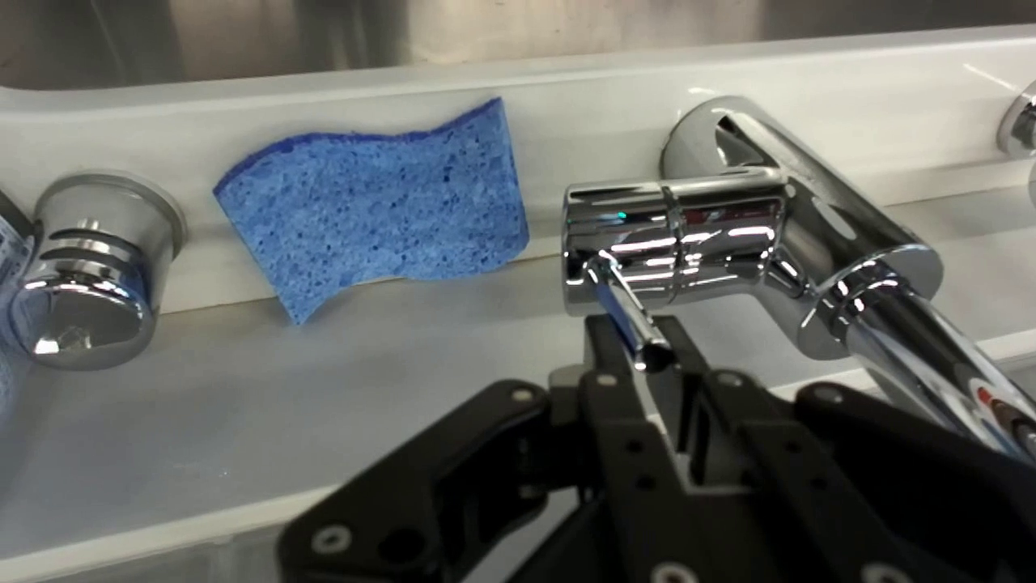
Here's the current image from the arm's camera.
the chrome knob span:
69 millimetres
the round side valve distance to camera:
198 millimetres
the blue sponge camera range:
225 millimetres
